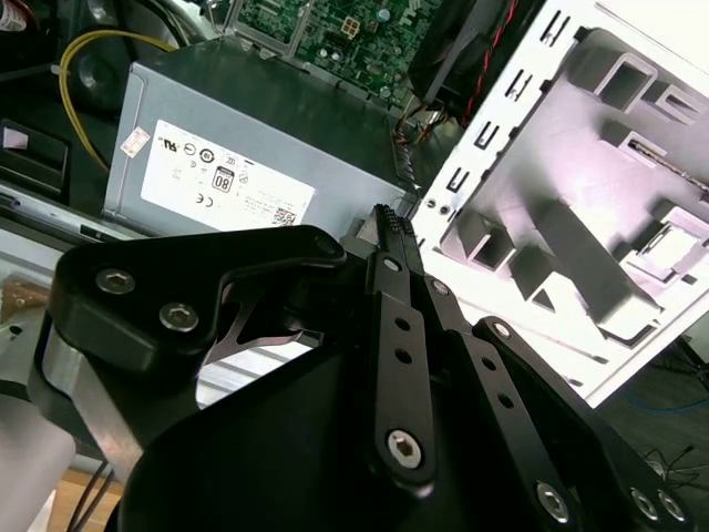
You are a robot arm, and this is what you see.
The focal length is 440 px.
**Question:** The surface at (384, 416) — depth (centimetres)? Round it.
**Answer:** 7 centimetres

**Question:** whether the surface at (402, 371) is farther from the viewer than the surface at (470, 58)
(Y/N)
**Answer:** N

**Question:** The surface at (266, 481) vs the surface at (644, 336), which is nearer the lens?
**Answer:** the surface at (266, 481)

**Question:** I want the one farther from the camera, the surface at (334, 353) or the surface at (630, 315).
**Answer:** the surface at (630, 315)

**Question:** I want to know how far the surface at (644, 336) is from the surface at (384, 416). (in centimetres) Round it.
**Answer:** 43 centimetres

